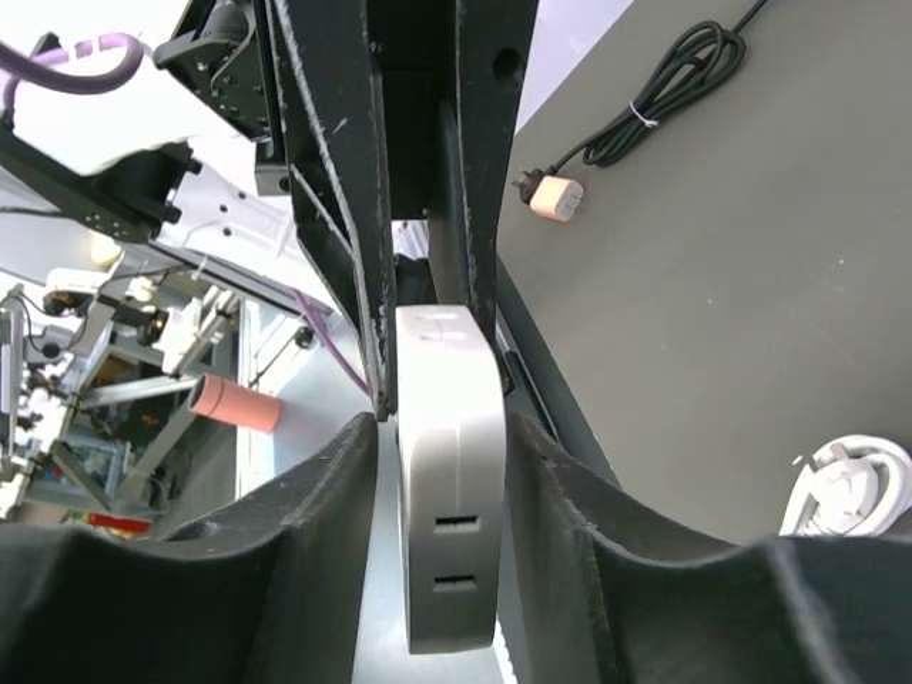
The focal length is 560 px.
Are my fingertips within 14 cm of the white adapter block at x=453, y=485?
Yes.
